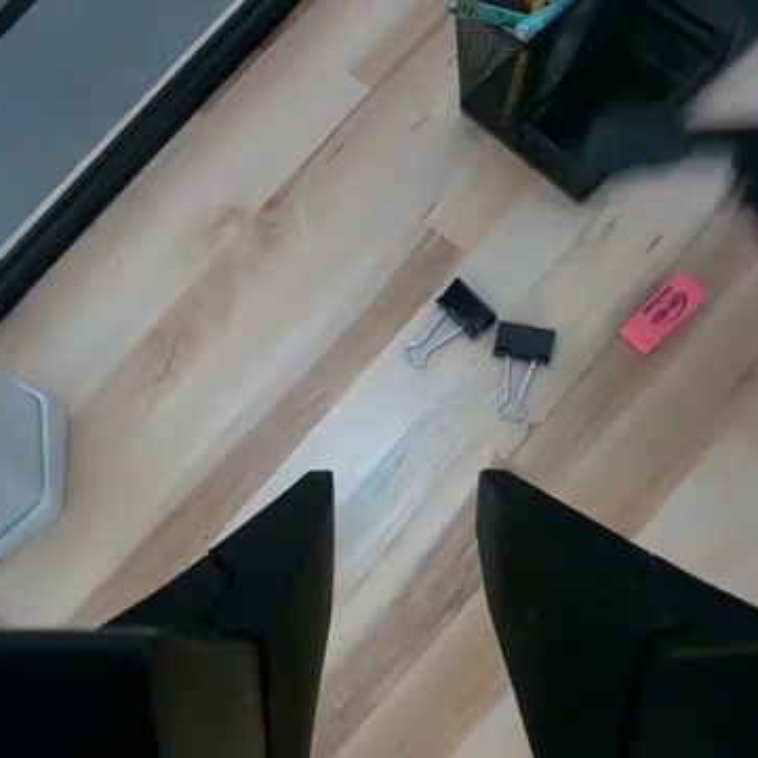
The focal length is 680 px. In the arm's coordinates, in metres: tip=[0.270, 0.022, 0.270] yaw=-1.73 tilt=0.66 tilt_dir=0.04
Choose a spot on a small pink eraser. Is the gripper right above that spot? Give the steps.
Small pink eraser: at (664, 312)
Going straight down, the gripper lands at: (446, 568)
Error right in the image: about 0.130 m
Error up in the image: about 0.139 m
Image right, in the arm's axes = (cos(yaw), sin(yaw)) = (cos(-1.73), sin(-1.73)) = (-0.159, -0.987)
Image up, in the arm's axes = (-sin(yaw), cos(yaw)) = (0.987, -0.159)
Move = error right * image right + error up * image up = 0.130 * (-0.159, -0.987) + 0.139 * (0.987, -0.159) = (0.117, -0.150) m
New position = tip + move = (0.270, 0.022) + (0.117, -0.150) = (0.387, -0.128) m
Length of the move = sqrt(0.117^2 + (-0.150)^2) = 0.190 m
Lined up (within 0.02 m)? 0.190 >= 0.02, so no
